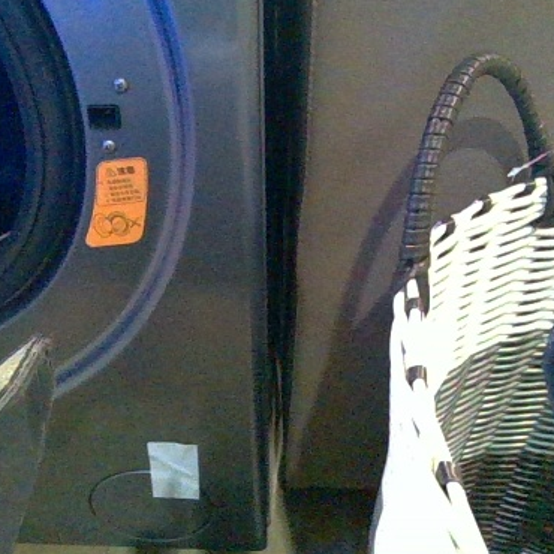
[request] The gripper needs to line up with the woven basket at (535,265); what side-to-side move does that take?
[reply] right 6.7 inches
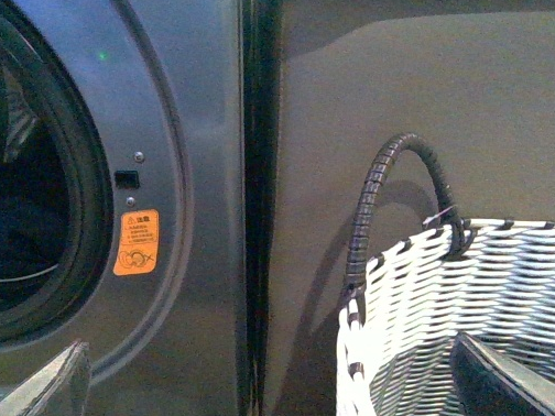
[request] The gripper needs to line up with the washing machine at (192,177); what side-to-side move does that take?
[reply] left 1.3 inches
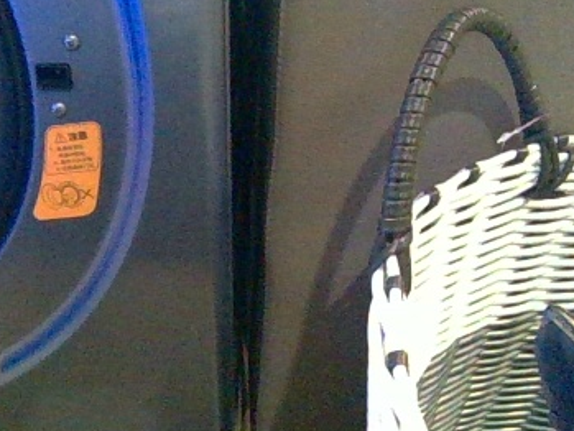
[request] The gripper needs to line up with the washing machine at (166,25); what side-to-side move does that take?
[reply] left 0.9 inches
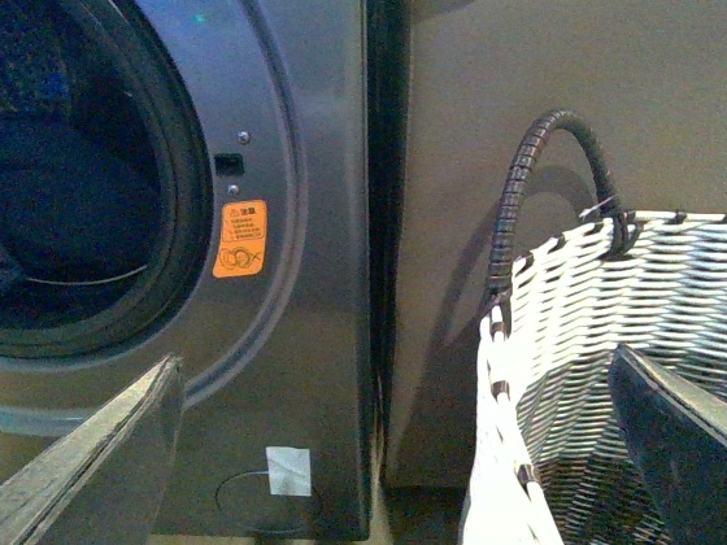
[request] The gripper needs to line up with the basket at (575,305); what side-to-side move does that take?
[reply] right 5.8 inches
